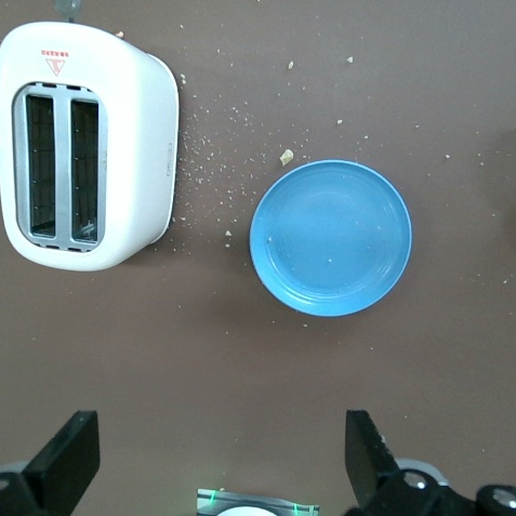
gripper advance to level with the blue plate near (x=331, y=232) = 38 cm
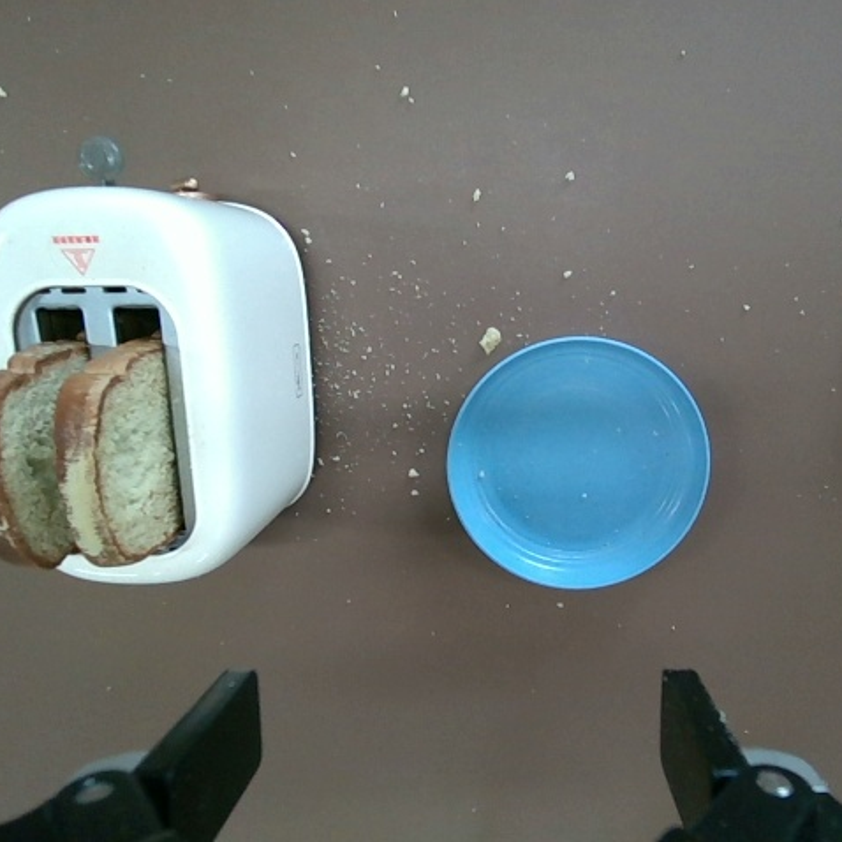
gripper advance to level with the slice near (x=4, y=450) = 15 cm
